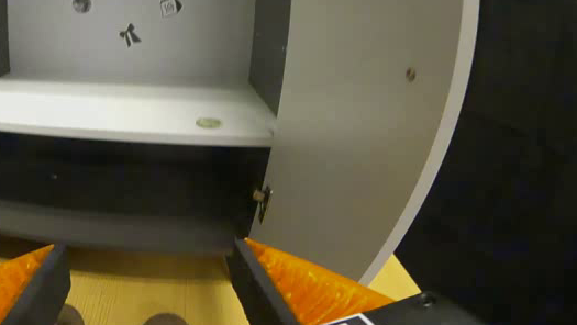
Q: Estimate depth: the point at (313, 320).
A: 9.8cm.
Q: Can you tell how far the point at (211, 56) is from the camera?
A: 61.0cm.
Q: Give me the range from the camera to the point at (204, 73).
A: 62.6cm.
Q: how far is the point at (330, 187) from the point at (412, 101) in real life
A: 12.9cm.
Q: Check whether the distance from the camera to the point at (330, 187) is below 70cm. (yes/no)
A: Yes.
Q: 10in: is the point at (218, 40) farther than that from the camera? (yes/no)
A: Yes.
